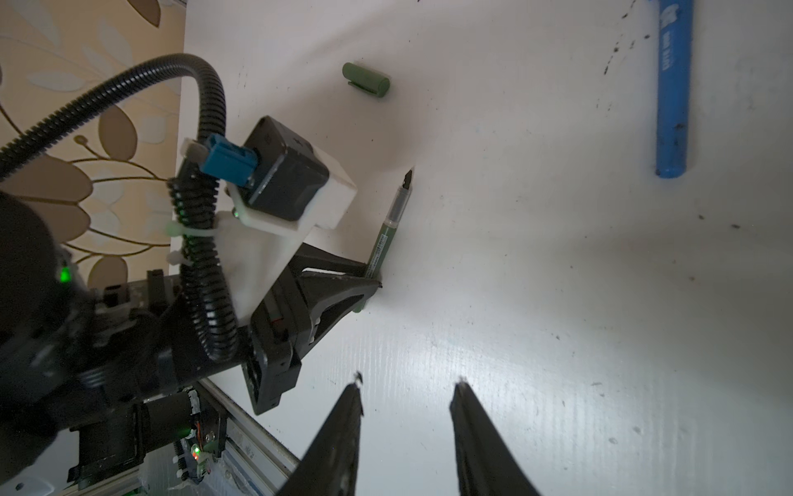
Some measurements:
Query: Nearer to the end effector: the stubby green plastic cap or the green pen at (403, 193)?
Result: green pen
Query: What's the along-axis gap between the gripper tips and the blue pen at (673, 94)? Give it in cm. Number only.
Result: 8
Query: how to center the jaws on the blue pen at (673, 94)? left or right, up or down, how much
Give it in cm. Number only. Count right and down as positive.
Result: [12, -9]
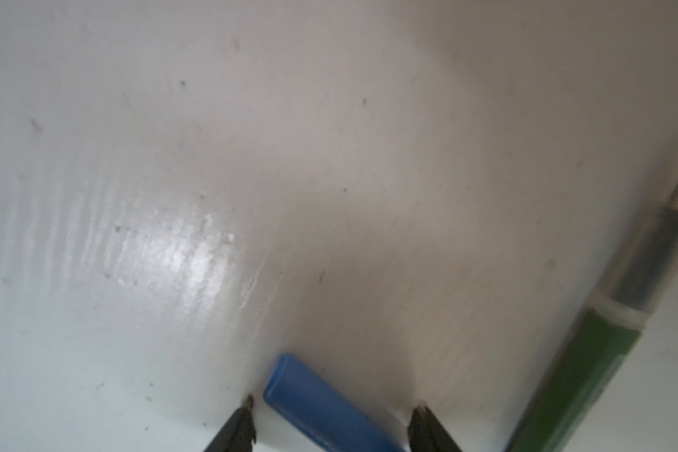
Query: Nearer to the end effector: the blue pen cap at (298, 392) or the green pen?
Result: blue pen cap
